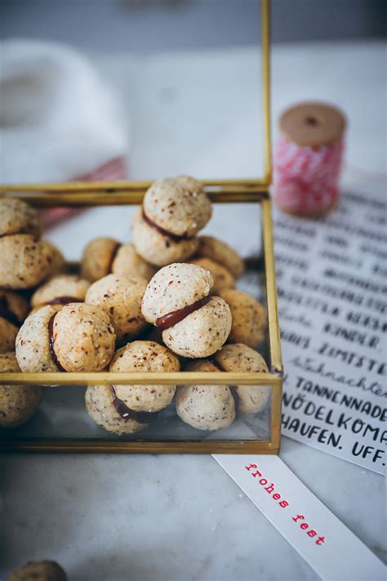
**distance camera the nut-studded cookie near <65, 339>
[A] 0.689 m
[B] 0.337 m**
[B] 0.337 m

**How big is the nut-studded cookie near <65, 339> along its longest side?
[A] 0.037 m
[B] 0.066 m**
[A] 0.037 m

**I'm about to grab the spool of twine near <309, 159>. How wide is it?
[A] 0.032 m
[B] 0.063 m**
[A] 0.032 m

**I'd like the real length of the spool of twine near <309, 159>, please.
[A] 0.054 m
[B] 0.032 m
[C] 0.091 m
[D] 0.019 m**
[A] 0.054 m

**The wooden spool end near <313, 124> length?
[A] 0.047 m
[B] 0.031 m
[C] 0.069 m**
[B] 0.031 m

